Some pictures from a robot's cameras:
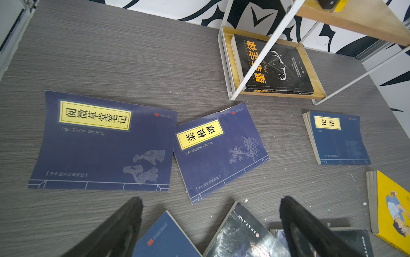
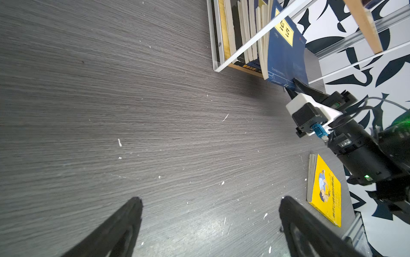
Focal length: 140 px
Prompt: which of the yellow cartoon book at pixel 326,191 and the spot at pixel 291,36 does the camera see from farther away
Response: yellow cartoon book at pixel 326,191

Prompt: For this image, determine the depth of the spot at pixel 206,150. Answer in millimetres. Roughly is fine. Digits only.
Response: 256

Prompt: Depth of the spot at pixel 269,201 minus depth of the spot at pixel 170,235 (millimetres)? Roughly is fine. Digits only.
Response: 120

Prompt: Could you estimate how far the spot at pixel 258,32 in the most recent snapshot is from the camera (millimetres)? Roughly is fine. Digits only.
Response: 200

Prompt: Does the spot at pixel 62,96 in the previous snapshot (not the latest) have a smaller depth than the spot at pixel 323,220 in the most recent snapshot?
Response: yes

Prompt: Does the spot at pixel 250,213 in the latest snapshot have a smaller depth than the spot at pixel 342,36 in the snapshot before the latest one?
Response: yes

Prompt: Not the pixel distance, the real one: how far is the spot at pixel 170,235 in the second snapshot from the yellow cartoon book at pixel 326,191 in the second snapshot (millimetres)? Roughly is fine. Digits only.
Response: 514

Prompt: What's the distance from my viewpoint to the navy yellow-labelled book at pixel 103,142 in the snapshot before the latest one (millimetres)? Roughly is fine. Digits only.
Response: 236

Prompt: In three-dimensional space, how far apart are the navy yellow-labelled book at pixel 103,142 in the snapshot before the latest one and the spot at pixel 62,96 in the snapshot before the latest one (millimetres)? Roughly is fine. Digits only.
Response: 81

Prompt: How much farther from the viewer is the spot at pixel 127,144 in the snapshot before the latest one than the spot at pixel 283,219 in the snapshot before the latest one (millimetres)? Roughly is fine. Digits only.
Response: 152

